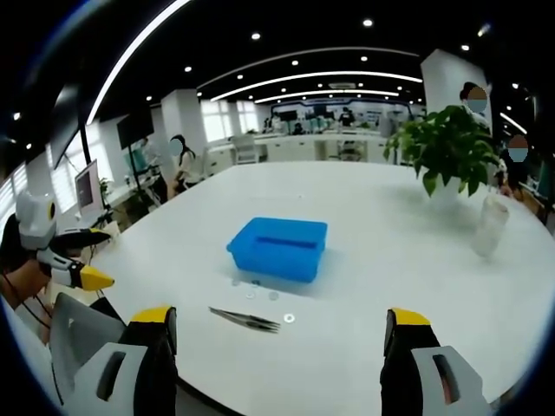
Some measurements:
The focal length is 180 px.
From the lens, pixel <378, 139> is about 2.18 m away.
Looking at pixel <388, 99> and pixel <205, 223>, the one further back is pixel <388, 99>.
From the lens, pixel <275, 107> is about 4.91 m away.
